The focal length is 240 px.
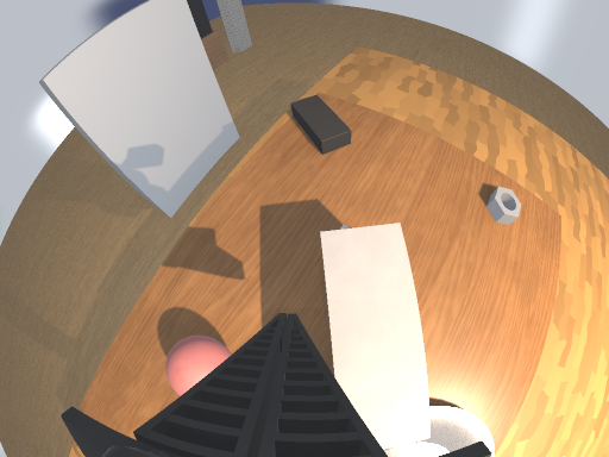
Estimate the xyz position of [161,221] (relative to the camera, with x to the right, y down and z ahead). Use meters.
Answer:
(-0.892, -0.041, 1.344)

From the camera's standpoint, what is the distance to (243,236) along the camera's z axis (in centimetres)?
25.3

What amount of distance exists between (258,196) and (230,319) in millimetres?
136

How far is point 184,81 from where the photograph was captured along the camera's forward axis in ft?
3.19

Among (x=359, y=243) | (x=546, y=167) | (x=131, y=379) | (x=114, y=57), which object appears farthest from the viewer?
(x=114, y=57)

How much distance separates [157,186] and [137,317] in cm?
115.4

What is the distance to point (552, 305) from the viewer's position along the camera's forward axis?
173 millimetres

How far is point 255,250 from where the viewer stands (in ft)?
0.80

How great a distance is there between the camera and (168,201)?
49.84 inches

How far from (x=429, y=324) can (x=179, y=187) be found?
143.3 cm

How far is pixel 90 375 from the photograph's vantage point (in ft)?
3.05

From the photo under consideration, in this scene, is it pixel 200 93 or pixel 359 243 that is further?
pixel 200 93

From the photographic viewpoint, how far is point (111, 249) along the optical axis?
1304 mm

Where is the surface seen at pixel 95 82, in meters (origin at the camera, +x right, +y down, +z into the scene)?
(-0.820, -0.572, 0.586)

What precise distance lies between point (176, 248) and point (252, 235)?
0.310ft

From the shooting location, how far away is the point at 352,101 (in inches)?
13.16

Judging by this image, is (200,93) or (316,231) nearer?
(316,231)
